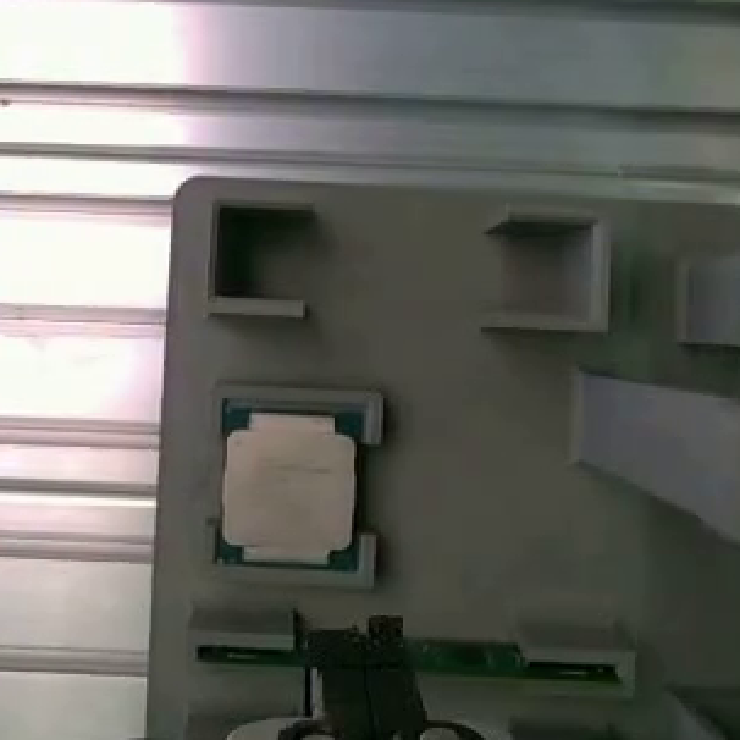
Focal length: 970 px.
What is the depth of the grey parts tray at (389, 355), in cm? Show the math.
Actual size ≈ 18.3 cm
Opposite edges: (496, 730), (522, 196)
Size in pixels = √((522 − 496)² + (730 − 196)²) = 535 px
Depth = focal length × actual size ÷ size in pixels = 970 × 18.3 ÷ 535 = 33.2 cm
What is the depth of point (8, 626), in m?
0.340
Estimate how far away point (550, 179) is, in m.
0.346
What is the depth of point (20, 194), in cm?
34.6
